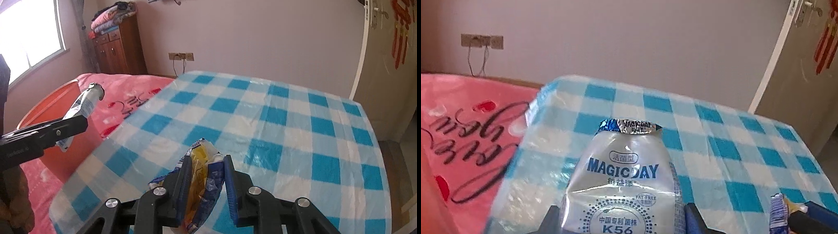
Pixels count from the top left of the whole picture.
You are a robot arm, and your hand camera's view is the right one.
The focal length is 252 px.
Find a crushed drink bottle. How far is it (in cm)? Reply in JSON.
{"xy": [621, 219], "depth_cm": 9.9}
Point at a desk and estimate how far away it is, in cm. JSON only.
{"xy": [741, 145], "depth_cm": 43.2}
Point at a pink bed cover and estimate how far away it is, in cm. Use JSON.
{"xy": [470, 121], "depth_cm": 49.3}
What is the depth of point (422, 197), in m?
0.129
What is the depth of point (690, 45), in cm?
135.8
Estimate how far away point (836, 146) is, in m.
2.052
